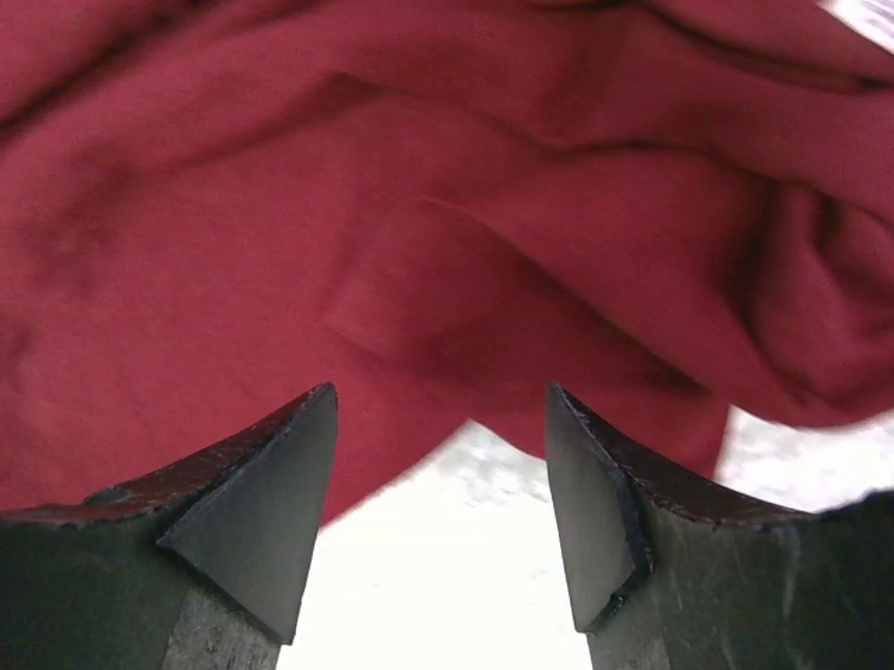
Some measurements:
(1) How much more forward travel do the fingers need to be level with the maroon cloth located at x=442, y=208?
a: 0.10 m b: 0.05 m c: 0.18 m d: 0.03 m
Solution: b: 0.05 m
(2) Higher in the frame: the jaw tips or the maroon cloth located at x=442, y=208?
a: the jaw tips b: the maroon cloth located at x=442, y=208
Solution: b: the maroon cloth located at x=442, y=208
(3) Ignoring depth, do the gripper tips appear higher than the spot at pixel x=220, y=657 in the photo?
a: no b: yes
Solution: b: yes
